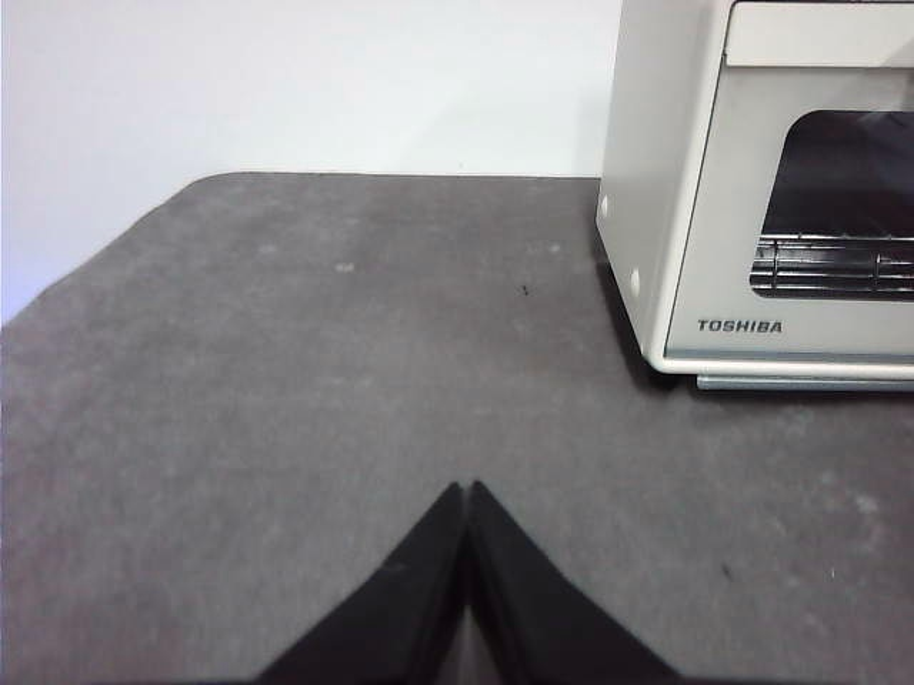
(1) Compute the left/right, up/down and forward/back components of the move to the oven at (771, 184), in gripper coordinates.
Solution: 13.3 cm to the right, then 3.6 cm up, then 18.9 cm forward
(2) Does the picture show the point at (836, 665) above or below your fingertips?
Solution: Below
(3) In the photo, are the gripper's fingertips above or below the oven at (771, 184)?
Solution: Below
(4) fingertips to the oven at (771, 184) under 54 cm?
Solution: Yep
